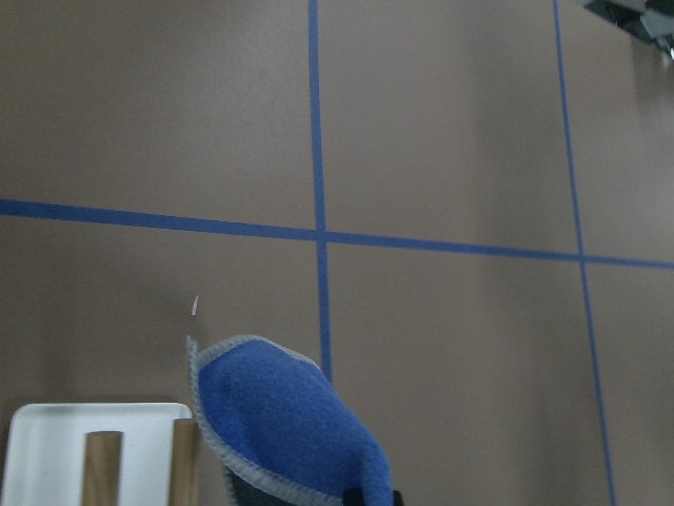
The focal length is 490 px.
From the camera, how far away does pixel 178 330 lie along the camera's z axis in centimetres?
34.4

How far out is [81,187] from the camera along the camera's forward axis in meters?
0.331

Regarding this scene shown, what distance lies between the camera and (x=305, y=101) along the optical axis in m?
0.431

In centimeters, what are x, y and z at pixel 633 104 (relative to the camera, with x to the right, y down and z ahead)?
(42.7, -21.8, 70.4)

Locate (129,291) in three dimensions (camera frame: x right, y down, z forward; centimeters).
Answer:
(-14.2, 2.4, 33.3)

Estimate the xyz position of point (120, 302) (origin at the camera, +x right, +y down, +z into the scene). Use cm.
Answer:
(-14.6, 3.1, 32.9)

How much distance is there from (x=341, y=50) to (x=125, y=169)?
0.766 ft

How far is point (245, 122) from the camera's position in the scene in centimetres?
40.0

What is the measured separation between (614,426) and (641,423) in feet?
0.181

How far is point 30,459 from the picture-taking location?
289mm

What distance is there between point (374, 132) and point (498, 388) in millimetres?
275

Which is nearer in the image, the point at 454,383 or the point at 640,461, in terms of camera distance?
the point at 454,383

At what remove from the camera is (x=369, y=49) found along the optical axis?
479 millimetres

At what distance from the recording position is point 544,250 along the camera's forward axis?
550 millimetres

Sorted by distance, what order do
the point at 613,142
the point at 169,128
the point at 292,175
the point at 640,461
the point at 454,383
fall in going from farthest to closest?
the point at 613,142 > the point at 640,461 > the point at 454,383 > the point at 292,175 > the point at 169,128

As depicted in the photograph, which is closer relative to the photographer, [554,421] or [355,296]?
[355,296]

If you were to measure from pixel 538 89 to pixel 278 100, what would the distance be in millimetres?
356

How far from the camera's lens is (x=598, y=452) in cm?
53.1

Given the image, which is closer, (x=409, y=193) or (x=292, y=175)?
(x=292, y=175)

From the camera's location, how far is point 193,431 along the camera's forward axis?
0.938 feet

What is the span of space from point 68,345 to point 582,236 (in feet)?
1.798

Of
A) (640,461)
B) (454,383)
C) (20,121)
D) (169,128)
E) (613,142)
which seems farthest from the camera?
(613,142)

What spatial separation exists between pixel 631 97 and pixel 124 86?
68.5 cm
